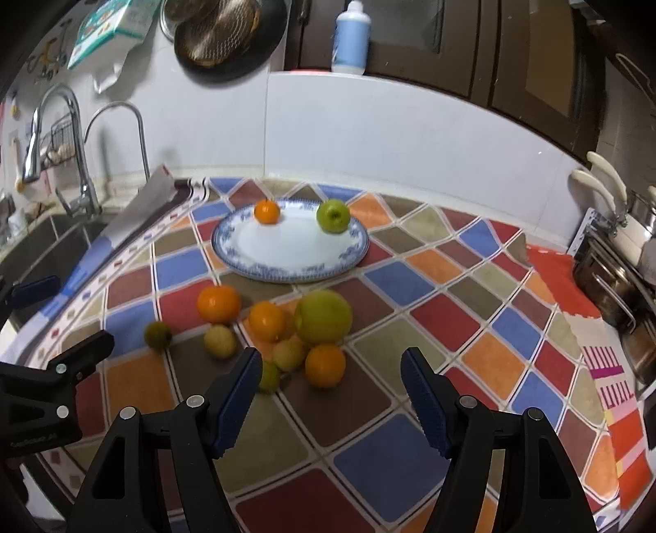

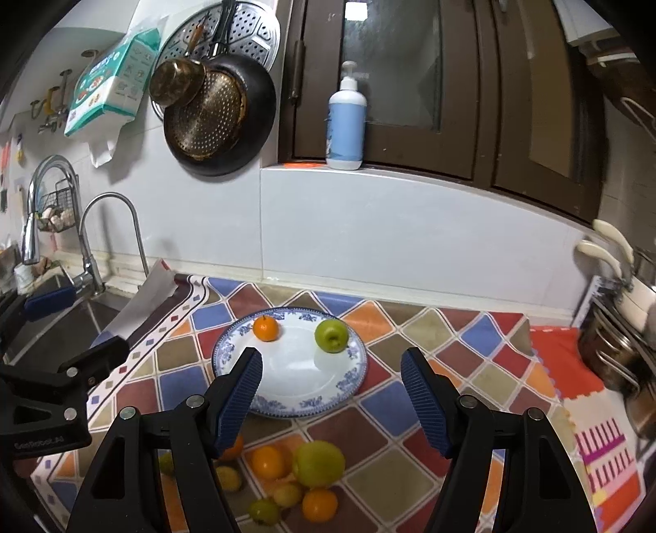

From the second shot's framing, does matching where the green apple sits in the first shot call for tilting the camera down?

yes

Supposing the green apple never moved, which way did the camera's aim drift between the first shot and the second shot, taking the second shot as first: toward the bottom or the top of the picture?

the bottom

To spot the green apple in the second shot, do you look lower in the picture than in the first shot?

yes

